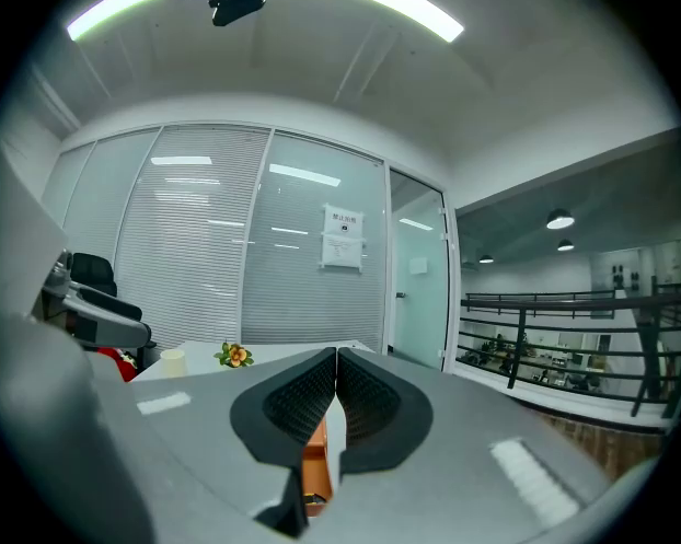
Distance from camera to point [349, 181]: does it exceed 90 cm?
yes

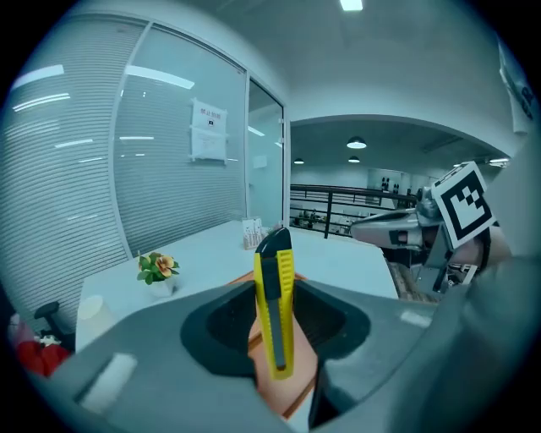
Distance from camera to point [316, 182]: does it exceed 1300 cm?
no

